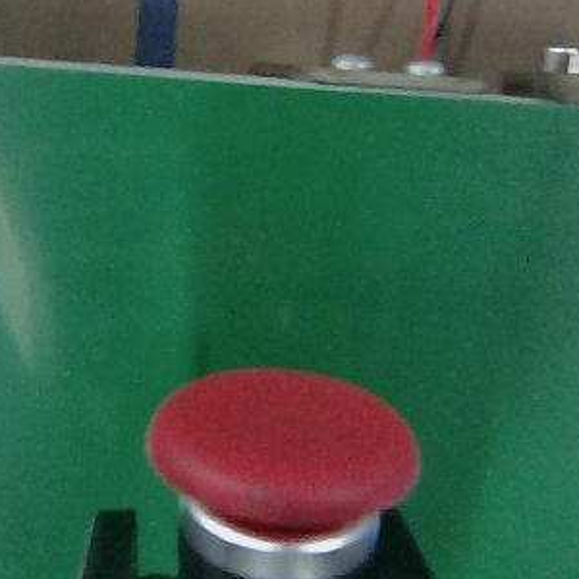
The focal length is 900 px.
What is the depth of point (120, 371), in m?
0.18
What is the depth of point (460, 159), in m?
0.17
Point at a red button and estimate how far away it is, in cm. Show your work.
Position in the image: (284, 452)
Edges: (147, 443), (420, 463)
Size in pixels = √((420 − 147)² + (463 − 443)²) = 274 px
Physical size ≈ 4.1 cm
Depth = focal length × physical size ÷ size in pixels = 900 × 4.1 ÷ 274 = 13.5 cm
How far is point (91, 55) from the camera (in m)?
0.23
